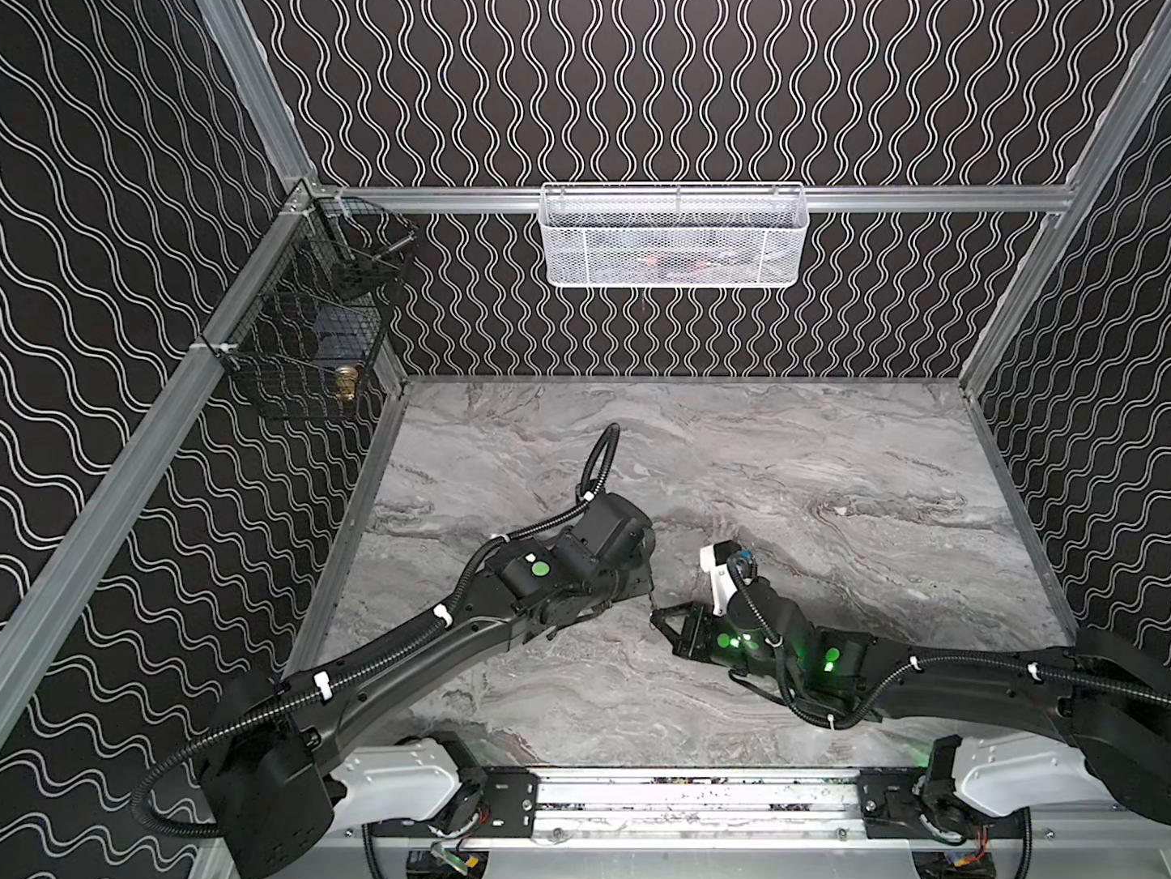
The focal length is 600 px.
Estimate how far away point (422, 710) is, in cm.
83.2
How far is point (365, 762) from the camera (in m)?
0.532
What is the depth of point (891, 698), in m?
0.556
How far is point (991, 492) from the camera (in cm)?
106.2
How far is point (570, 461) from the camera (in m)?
1.099
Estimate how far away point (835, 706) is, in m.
0.595
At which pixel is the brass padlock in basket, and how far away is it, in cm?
(345, 376), 82.1 cm
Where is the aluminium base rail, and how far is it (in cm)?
(643, 804), 77.1 cm
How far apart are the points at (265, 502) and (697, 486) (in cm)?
66.2
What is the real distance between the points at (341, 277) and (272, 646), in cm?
56.3
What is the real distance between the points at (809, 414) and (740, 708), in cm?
57.3
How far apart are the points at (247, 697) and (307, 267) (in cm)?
77.2
